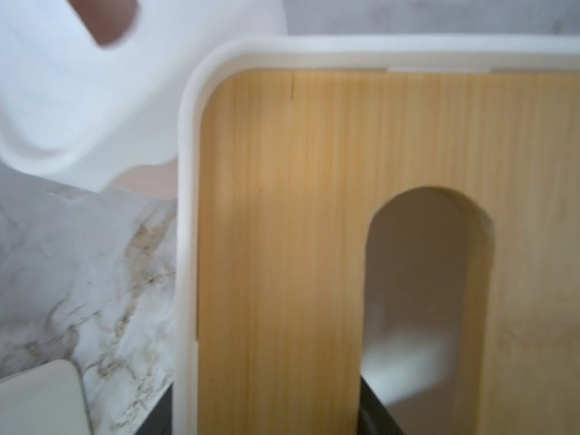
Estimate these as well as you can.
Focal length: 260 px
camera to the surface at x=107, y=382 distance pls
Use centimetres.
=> about 16.7 centimetres
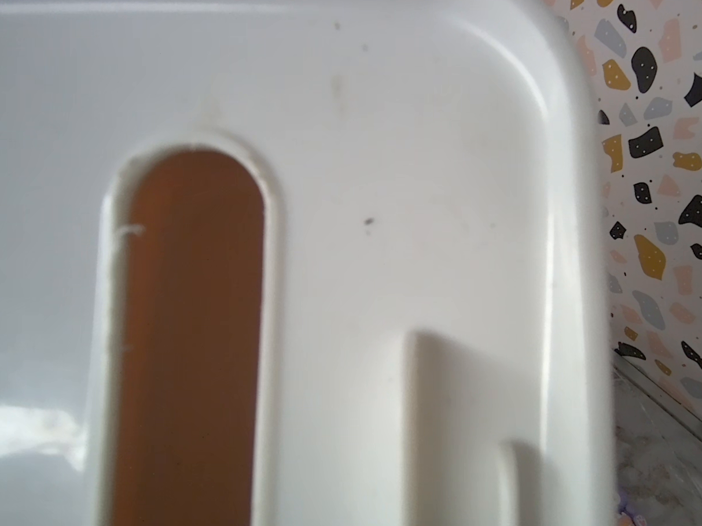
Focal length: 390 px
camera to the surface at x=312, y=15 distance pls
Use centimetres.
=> about 7.6 centimetres
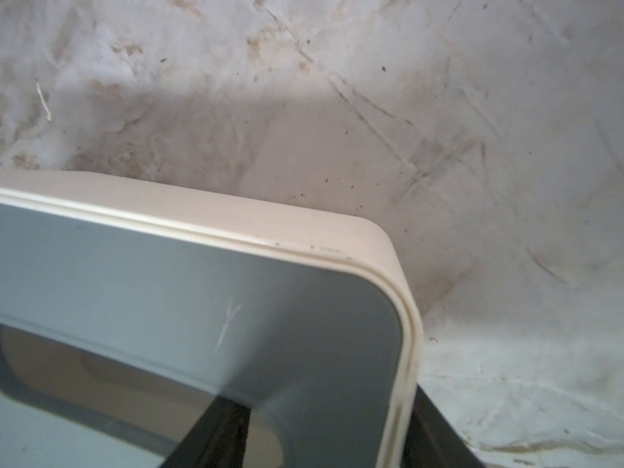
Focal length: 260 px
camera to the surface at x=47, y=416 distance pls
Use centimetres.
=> about 9.8 centimetres
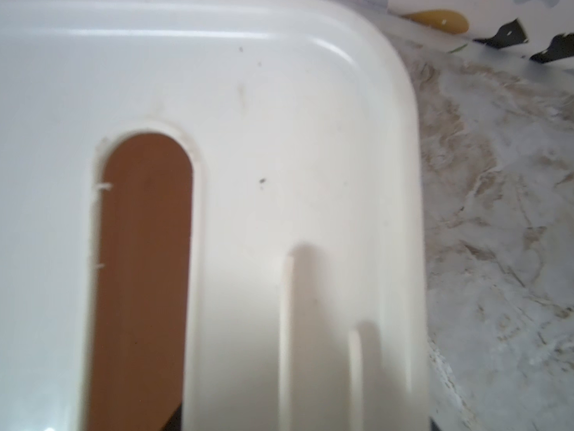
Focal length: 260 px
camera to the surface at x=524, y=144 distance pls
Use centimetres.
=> about 20.0 centimetres
